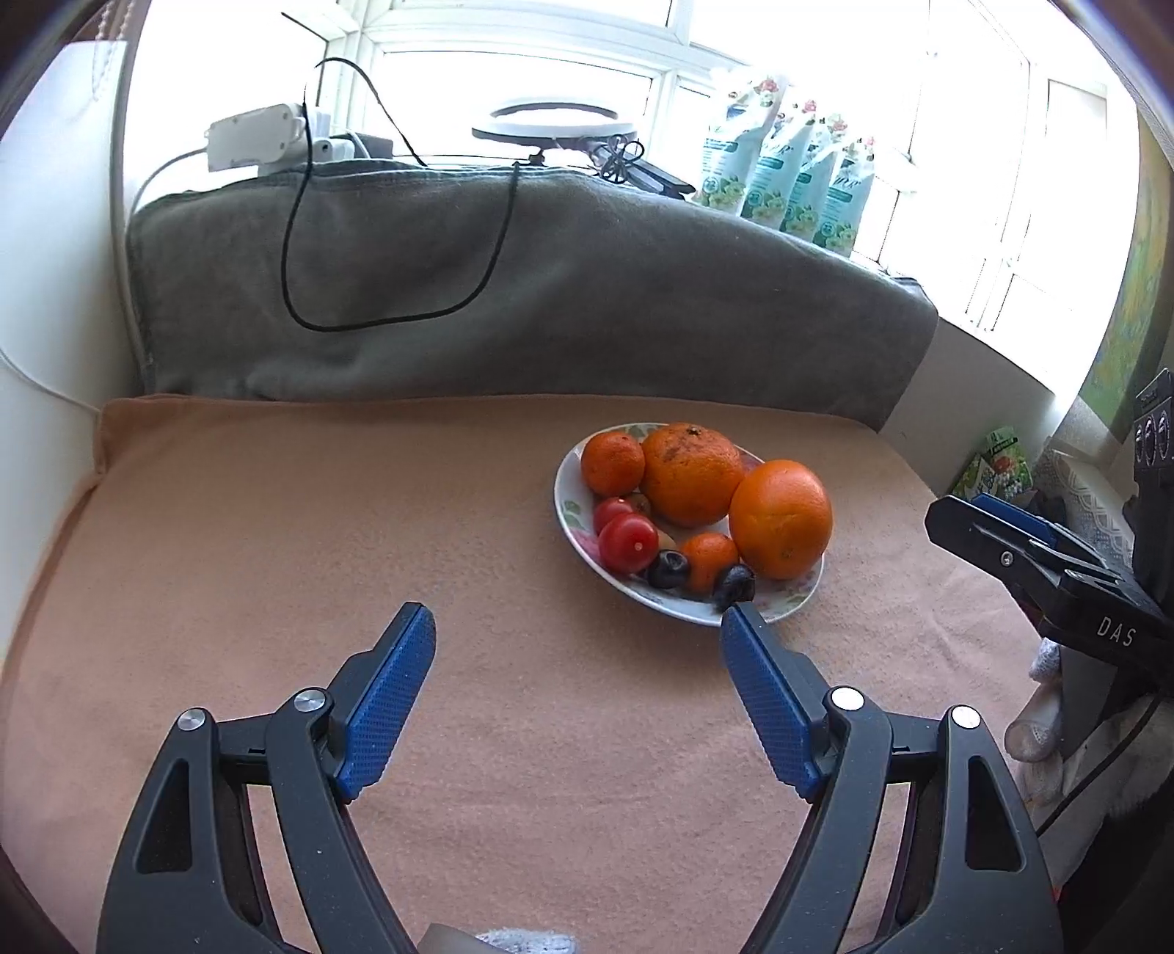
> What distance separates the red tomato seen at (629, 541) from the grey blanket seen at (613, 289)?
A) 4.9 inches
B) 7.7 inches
B) 7.7 inches
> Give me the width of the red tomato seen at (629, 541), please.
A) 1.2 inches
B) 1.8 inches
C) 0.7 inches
A) 1.2 inches
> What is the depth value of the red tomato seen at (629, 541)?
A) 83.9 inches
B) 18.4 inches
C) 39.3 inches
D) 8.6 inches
D) 8.6 inches
